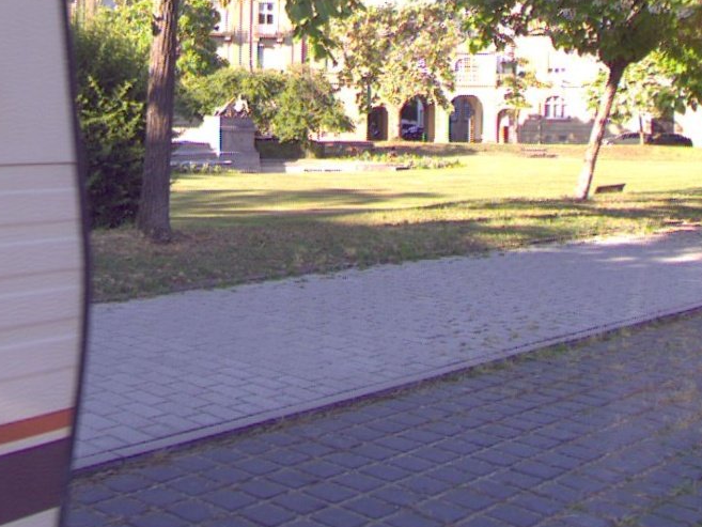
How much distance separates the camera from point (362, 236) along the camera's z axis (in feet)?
38.6

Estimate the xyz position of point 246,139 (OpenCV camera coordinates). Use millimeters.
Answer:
(-6685, -7559, 67826)

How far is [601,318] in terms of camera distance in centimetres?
873

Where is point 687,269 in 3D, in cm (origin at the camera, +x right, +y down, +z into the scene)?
(324, 1, 1164)

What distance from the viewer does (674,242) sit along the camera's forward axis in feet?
45.7

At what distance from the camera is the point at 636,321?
28.9 ft

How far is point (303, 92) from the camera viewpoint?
72672 mm

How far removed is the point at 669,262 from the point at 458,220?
101 inches

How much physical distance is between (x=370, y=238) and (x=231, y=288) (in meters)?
3.15

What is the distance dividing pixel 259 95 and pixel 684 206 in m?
54.5

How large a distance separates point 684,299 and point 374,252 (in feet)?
8.95

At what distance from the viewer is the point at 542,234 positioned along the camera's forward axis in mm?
13644

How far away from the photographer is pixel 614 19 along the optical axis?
16.3 metres

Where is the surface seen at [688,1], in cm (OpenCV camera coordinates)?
(417, -323, 1442)

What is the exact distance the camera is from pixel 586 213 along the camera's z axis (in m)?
15.6

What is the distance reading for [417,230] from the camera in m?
12.5

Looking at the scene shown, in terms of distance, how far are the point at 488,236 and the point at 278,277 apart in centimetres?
411

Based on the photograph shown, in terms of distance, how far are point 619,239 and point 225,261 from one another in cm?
602
